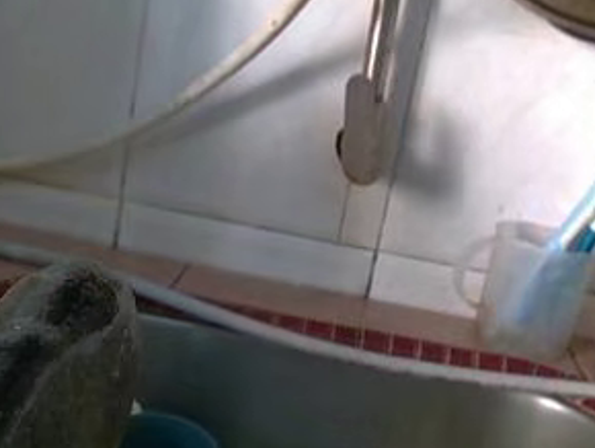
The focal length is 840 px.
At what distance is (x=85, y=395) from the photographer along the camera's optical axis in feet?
0.274

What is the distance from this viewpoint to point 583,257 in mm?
530

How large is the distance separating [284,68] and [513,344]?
0.248m

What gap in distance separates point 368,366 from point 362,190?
0.446 ft

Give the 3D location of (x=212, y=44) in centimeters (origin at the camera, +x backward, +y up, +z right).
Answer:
(-58.2, 12.6, -5.9)

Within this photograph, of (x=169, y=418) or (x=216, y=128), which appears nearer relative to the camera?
(x=169, y=418)

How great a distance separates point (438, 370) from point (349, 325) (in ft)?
0.229

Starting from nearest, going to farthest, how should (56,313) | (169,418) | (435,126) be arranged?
(56,313) < (169,418) < (435,126)

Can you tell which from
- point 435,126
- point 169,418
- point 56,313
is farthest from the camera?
point 435,126

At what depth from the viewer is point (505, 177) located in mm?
589

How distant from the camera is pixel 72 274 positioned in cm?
9.5

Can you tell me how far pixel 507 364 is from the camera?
1.781 ft

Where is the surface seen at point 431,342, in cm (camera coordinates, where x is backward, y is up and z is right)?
(-55.4, -8.0, 9.1)

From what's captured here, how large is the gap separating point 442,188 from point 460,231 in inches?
1.39

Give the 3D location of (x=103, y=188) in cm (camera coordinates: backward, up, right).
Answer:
(-61.2, 2.7, -14.2)

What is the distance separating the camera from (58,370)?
0.076m

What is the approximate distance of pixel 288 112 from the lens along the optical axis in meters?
0.589

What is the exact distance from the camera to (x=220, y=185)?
0.606 metres

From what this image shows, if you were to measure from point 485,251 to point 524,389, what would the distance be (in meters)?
0.117

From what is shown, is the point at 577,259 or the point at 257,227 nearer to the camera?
the point at 577,259

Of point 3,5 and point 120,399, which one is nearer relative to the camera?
point 120,399

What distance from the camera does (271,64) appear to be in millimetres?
582

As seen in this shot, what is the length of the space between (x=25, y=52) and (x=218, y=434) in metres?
0.299
